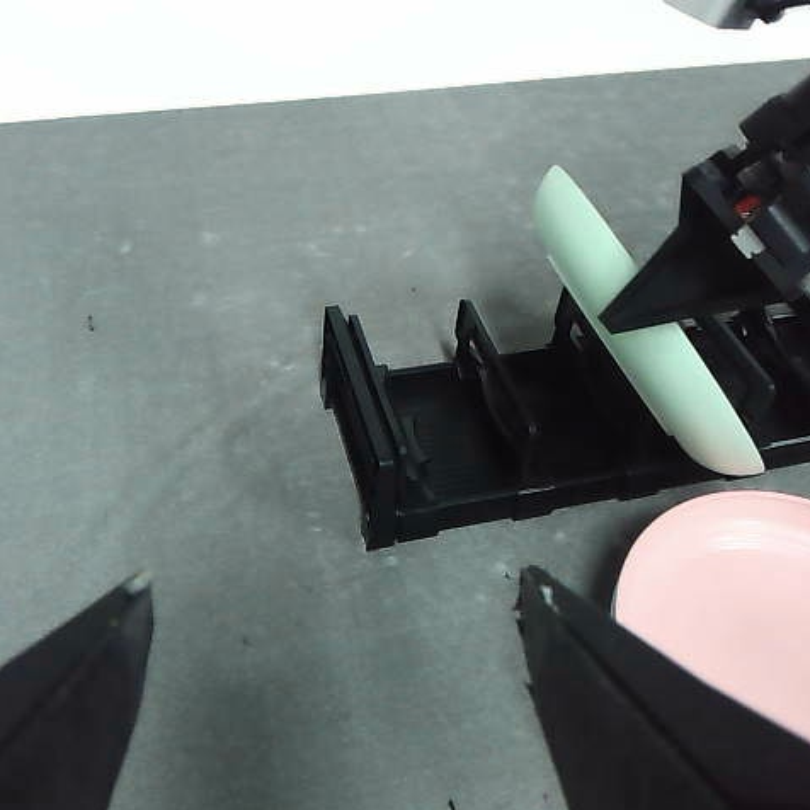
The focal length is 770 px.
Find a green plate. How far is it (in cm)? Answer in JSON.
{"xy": [649, 341], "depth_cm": 34.6}
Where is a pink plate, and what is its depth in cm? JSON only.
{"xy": [768, 596], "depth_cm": 42.1}
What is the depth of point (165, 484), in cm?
45.5
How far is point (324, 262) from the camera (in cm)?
59.5
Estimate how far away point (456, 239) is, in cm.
62.1
